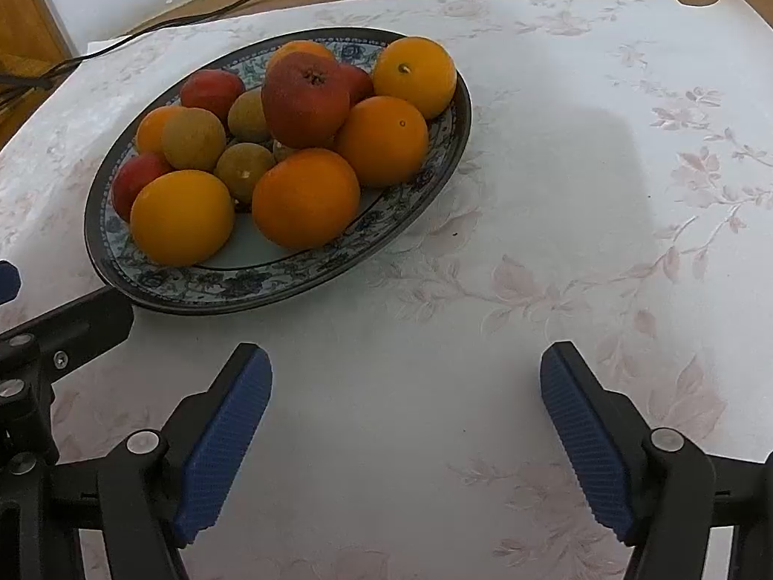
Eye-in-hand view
If the red apple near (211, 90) were slid straight up to the top edge of the photo, would it still be in the left half? yes
In a list sorted by increasing x-coordinate, would an object exactly at the image centre come after or before the red apple? after
Sliding the camera sideways to centre the blue patterned plate near (252, 271), which way should it move, left or right? left
If the robot kept only the right half of the image, would the part of the blue patterned plate near (252, 271) still be visible? no
